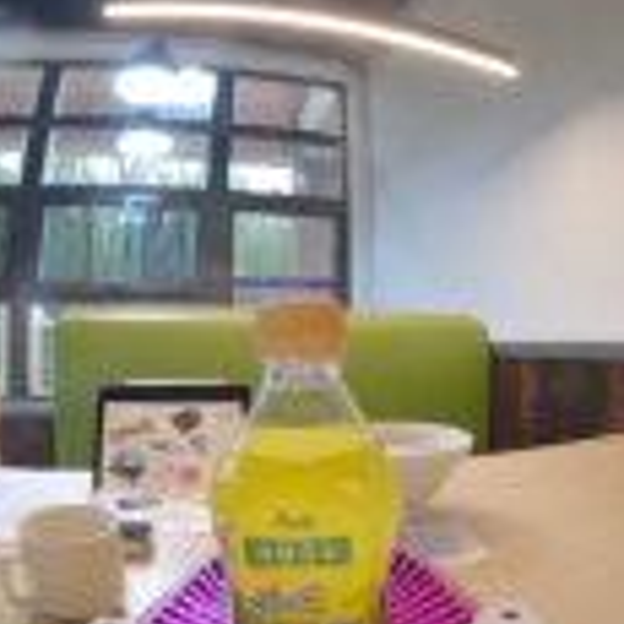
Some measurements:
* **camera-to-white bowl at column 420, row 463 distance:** 47 cm.
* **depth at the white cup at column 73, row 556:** 26 cm.
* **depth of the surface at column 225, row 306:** 317 cm.
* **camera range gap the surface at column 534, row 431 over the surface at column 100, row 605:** 101 cm.
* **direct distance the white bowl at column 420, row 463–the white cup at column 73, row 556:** 35 cm.
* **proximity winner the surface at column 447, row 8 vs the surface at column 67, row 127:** The surface at column 447, row 8.
